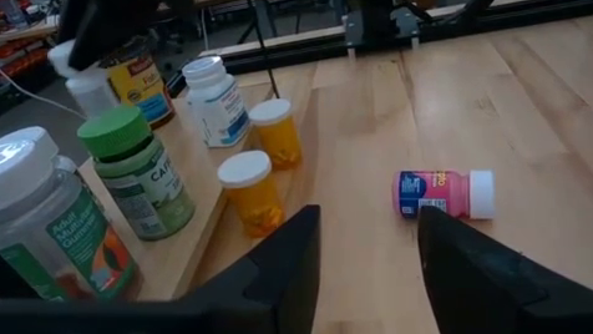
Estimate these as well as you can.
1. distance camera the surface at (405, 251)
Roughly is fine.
31cm.
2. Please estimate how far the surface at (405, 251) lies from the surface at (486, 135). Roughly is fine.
18cm.
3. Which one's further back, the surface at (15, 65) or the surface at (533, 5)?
The surface at (15, 65).
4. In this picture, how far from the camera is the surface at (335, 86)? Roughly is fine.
59cm.
